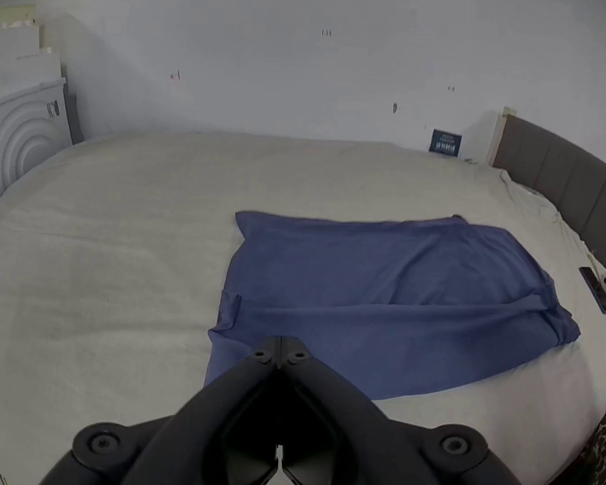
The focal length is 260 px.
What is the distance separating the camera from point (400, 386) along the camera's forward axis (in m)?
0.256

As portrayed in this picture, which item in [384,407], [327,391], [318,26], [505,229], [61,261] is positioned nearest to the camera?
[327,391]

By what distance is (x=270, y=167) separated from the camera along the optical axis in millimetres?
677

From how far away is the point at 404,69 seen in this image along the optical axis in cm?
89.2

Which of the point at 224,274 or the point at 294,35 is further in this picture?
the point at 294,35

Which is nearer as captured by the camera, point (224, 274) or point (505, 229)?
point (224, 274)

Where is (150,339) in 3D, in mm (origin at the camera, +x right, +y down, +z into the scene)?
(-178, 120, 256)

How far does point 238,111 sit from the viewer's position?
0.991 metres

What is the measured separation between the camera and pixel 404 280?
15.06 inches

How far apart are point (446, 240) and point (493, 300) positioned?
157 mm

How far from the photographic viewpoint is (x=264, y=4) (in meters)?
0.715

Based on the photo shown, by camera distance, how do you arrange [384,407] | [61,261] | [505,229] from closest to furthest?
[384,407], [61,261], [505,229]

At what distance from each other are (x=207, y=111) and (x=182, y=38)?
14.35 inches

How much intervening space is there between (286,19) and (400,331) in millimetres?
1114

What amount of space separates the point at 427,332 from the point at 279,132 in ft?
3.289

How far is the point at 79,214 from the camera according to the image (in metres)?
0.411

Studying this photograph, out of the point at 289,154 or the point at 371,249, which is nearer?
the point at 371,249

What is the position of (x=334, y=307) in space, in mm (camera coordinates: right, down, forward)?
(43, 87, 334)

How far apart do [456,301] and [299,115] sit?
3.123 ft

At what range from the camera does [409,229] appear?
49.6 centimetres

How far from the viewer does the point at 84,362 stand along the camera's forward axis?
20.6cm

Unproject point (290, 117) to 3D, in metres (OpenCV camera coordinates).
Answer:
(-0.047, -0.538, 1.021)

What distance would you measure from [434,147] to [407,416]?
1224 mm
